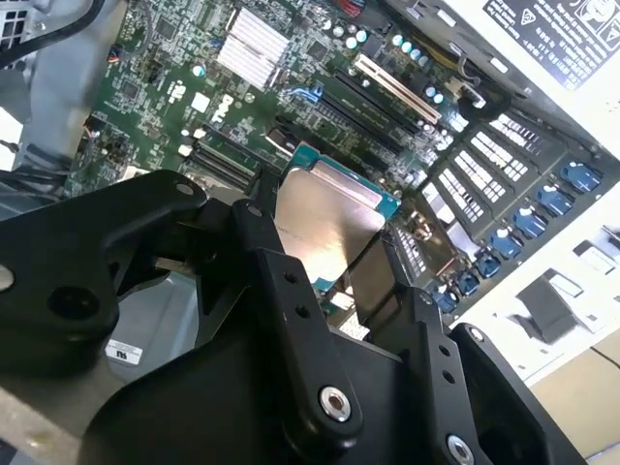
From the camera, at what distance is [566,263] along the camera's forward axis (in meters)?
0.448

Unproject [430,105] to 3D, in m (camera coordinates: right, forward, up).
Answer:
(0.103, 0.325, 0.108)

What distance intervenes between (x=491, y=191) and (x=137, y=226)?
265mm

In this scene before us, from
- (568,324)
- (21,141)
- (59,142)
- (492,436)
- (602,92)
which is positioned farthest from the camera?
(59,142)

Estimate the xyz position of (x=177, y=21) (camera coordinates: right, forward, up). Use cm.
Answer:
(-10.1, 29.2, 16.2)

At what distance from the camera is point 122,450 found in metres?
0.051

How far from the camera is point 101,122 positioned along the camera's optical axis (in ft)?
1.089

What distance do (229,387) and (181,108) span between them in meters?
0.308

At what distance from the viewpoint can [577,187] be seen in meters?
0.233

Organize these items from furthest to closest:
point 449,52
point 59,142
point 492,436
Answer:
1. point 59,142
2. point 449,52
3. point 492,436

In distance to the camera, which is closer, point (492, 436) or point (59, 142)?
point (492, 436)

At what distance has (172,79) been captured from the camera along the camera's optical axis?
0.315 meters

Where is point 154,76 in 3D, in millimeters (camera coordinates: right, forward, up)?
(-127, 313, 128)

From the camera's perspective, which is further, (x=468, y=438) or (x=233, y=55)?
(x=233, y=55)

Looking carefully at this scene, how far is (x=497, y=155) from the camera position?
0.974 feet

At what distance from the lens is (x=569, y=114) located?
190 millimetres

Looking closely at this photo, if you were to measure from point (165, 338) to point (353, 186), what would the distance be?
0.294 meters

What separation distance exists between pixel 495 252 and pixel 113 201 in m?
0.259

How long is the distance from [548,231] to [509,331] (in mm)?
336

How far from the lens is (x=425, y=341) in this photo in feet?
0.303

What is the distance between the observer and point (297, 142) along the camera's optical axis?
0.276 meters

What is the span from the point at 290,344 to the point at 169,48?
0.306 m
